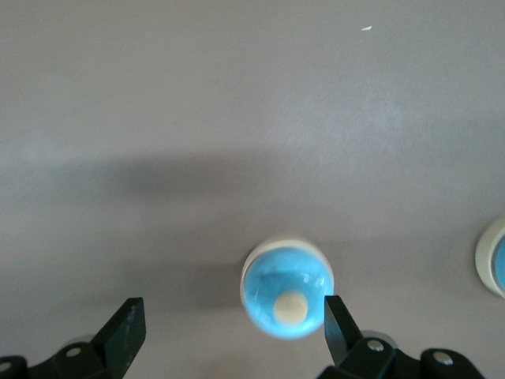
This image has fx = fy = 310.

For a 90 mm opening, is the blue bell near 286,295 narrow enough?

Yep.

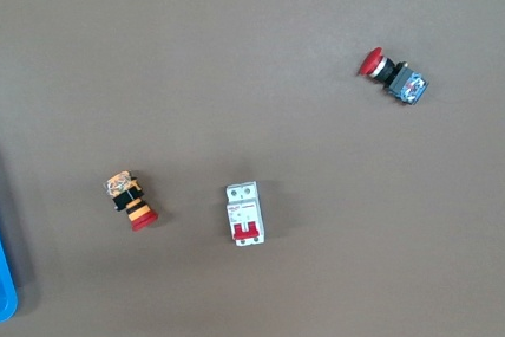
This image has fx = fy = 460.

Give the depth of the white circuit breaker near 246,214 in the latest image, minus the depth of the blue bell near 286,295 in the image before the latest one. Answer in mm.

377

